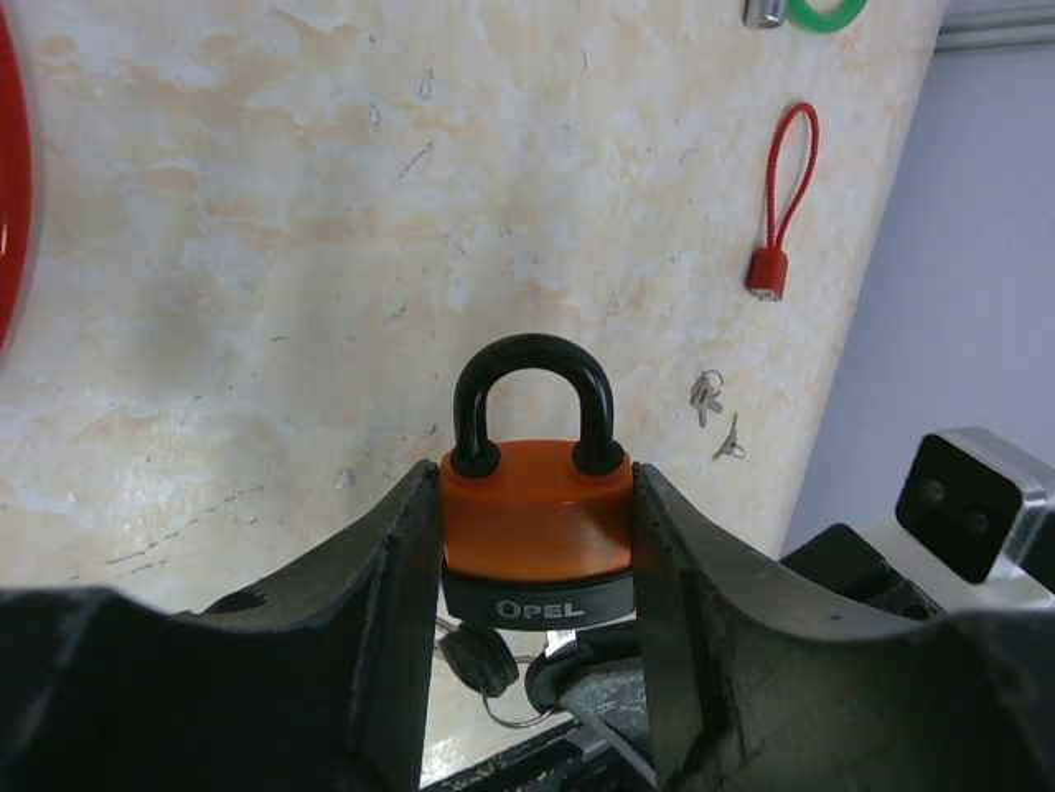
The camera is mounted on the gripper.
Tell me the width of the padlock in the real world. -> 40 millimeters
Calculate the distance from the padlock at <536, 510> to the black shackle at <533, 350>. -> 32 millimeters
